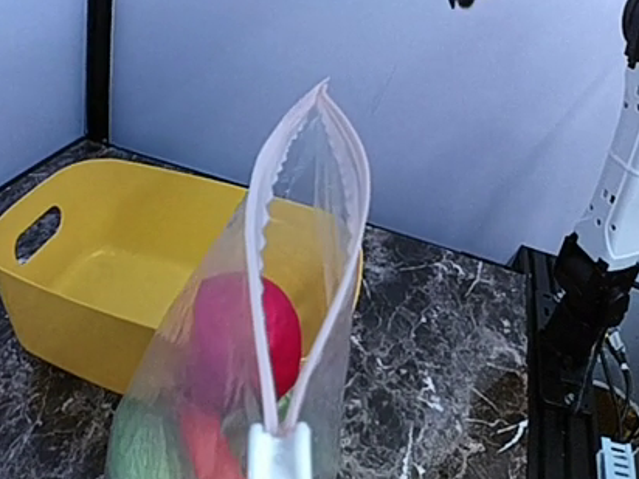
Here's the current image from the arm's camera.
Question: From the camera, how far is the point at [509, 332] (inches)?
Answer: 24 in.

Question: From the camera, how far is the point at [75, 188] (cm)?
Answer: 51 cm.

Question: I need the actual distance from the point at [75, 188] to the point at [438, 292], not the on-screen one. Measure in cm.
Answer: 44 cm.

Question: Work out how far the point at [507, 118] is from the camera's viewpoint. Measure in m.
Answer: 0.69 m.

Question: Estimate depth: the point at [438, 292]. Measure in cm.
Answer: 64 cm.

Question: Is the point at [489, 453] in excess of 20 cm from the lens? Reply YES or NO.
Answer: YES.

